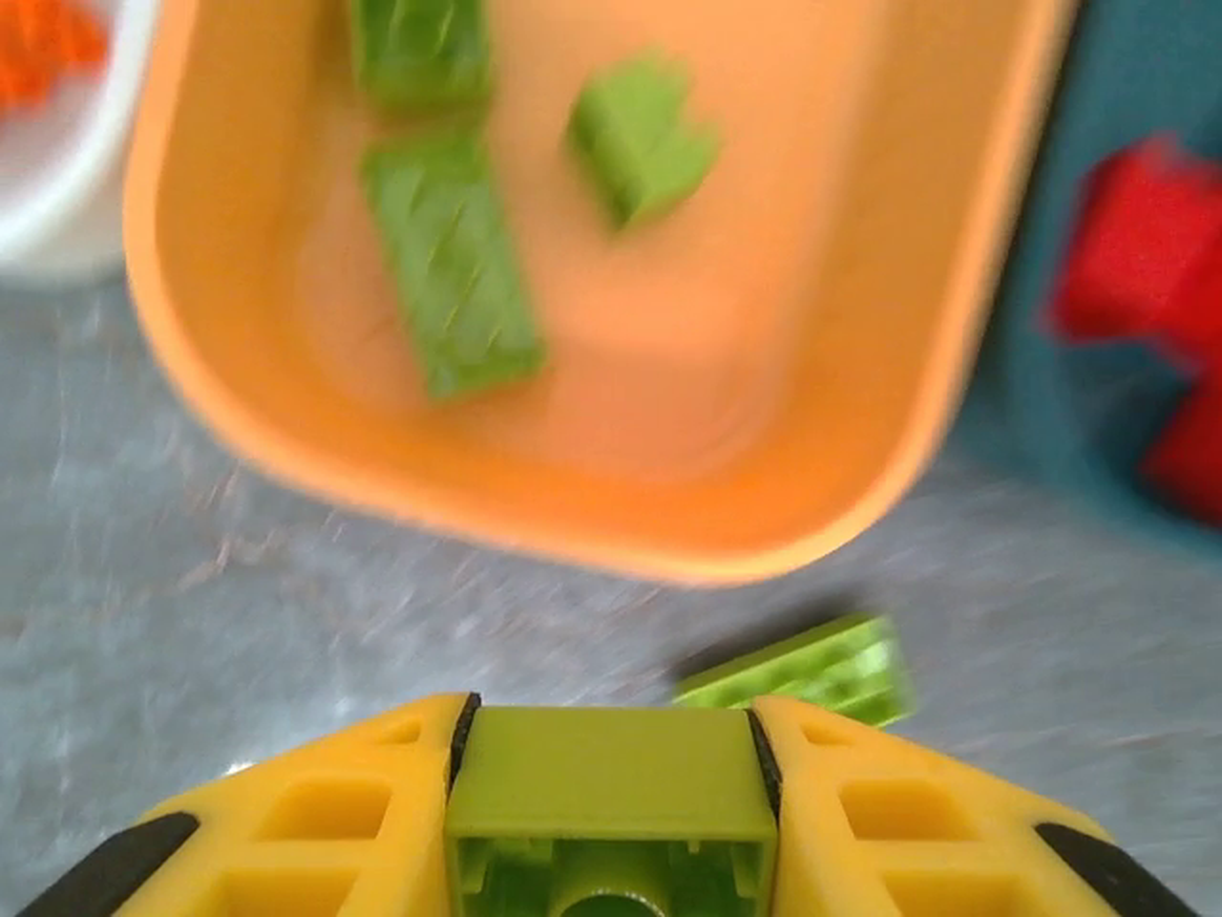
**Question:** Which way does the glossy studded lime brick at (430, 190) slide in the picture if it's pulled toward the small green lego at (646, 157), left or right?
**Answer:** Right

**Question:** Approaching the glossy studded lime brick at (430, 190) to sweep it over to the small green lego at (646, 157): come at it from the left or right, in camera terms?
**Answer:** Left

